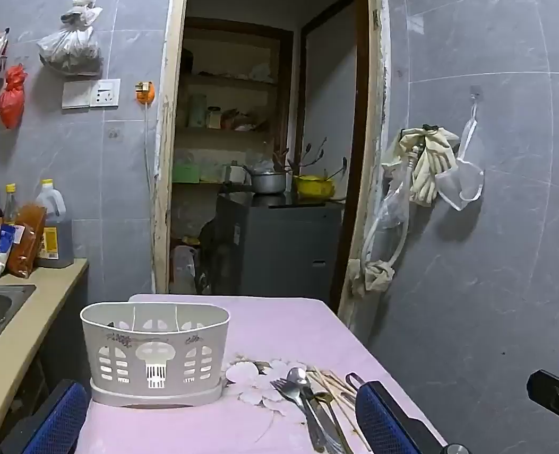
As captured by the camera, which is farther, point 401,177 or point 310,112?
point 310,112

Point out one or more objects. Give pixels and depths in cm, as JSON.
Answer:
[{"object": "utensils", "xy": [315, 409], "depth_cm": 39.9}, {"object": "white utensil holder", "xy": [155, 353], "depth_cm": 33.6}]

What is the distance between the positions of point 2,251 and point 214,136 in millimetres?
1735

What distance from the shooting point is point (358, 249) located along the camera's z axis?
1.19 metres

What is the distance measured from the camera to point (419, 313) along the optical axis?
1020 mm

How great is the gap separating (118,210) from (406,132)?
0.92 metres

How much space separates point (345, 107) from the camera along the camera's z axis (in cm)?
159.7

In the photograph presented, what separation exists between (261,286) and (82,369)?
33.55 inches

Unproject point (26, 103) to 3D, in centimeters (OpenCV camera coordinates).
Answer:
(-69.8, -41.3, 70.0)

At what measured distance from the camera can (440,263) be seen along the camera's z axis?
95.7 centimetres

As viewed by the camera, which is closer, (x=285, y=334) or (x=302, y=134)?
(x=285, y=334)

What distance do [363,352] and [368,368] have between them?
0.05 m

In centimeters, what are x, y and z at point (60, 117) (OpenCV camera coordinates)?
(-59.7, -35.0, 75.2)

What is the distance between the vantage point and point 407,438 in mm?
69

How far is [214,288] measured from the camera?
6.211ft

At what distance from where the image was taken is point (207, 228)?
1.94 meters

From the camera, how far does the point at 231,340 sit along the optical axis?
551 millimetres

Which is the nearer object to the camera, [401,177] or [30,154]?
[30,154]
